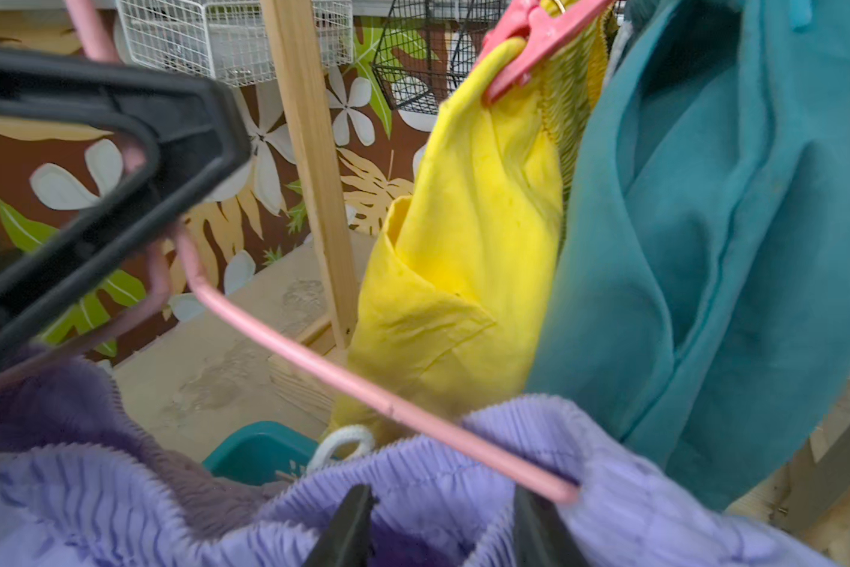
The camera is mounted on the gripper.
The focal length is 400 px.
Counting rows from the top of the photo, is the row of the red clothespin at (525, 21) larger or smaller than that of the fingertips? Smaller
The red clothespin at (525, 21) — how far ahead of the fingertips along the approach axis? 0.073 m
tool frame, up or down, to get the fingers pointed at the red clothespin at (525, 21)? Up
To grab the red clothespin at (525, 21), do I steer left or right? Right
